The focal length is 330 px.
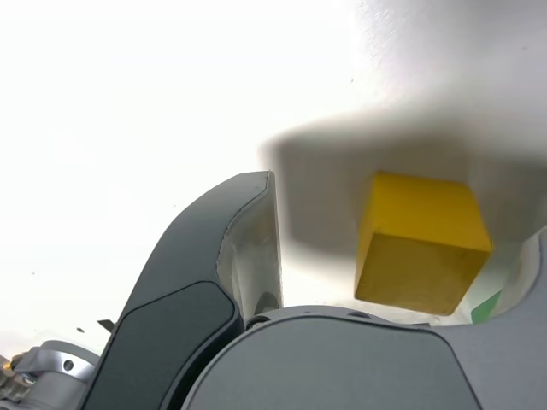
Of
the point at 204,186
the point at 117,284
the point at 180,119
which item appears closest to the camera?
the point at 180,119

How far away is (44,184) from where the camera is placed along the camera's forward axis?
208 millimetres

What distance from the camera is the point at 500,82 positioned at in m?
0.114

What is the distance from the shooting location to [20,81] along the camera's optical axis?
0.163 meters

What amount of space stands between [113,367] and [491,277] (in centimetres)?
17.9

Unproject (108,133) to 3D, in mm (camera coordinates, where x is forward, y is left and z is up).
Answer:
(170, 83, 37)

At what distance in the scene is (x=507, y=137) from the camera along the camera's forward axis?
12.5 cm

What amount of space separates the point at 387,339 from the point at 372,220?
7.6 centimetres

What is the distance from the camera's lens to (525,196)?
13.8cm

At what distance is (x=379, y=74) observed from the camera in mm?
122

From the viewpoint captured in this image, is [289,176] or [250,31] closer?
[250,31]

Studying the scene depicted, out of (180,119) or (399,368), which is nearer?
(399,368)

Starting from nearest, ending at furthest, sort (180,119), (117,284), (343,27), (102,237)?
(343,27)
(180,119)
(102,237)
(117,284)

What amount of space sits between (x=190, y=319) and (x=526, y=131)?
13.4 centimetres

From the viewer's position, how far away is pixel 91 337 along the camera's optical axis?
0.347 meters

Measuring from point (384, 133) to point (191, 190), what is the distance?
102 mm

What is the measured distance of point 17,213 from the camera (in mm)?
236

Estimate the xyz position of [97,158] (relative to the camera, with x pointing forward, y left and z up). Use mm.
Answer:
(183, 96, 26)

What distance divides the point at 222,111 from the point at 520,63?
11.1 centimetres

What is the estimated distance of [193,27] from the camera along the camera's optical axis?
127 mm

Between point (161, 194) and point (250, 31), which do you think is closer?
point (250, 31)

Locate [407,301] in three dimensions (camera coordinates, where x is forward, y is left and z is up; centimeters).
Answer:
(13.1, -5.4, -3.8)

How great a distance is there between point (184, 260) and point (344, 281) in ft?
0.453
